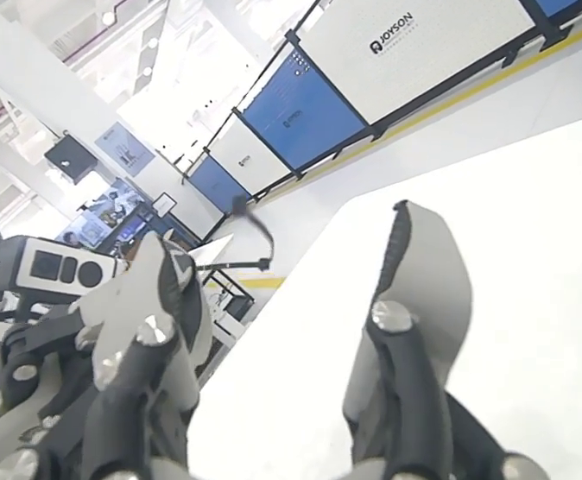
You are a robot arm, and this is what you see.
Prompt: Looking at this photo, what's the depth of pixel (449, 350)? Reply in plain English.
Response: The depth of pixel (449, 350) is 0.08 metres.

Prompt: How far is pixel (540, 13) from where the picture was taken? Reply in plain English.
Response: From the viewpoint of this photo, pixel (540, 13) is 1.97 metres away.

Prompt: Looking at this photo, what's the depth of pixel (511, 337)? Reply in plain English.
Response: In camera coordinates, pixel (511, 337) has a depth of 0.28 metres.

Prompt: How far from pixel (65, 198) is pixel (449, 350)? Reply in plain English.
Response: The Euclidean distance from pixel (449, 350) to pixel (65, 198) measures 5.48 metres.

